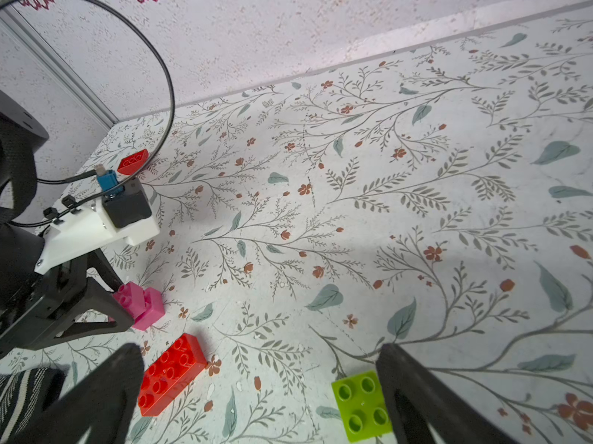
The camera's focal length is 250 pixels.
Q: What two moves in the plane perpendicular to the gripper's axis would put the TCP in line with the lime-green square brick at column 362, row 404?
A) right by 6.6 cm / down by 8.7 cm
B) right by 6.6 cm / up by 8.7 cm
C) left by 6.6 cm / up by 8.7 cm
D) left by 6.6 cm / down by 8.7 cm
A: A) right by 6.6 cm / down by 8.7 cm
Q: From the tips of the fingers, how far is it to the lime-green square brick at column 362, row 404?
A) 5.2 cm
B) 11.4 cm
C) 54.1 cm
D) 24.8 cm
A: B) 11.4 cm
